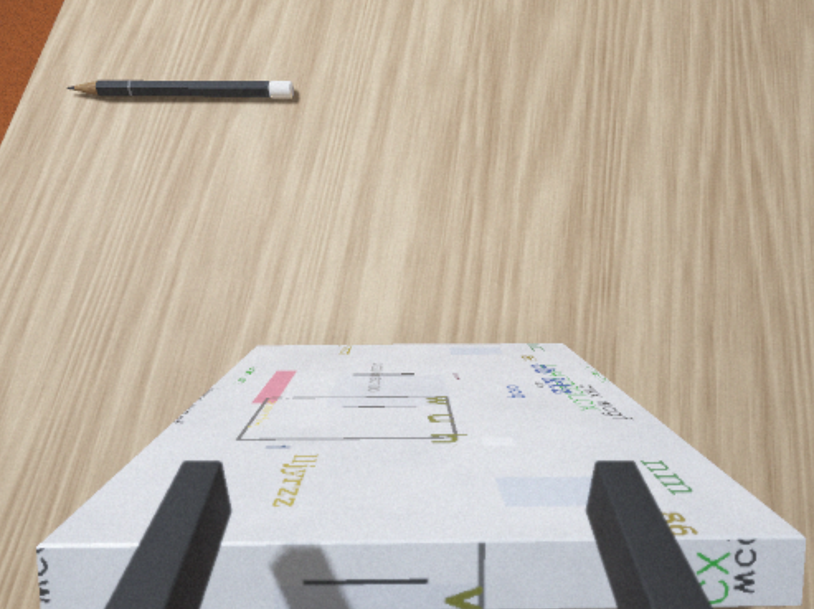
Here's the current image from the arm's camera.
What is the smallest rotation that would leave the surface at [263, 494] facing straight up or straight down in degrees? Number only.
65
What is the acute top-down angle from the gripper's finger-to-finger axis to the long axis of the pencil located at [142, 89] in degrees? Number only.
0
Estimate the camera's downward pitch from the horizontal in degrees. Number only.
74
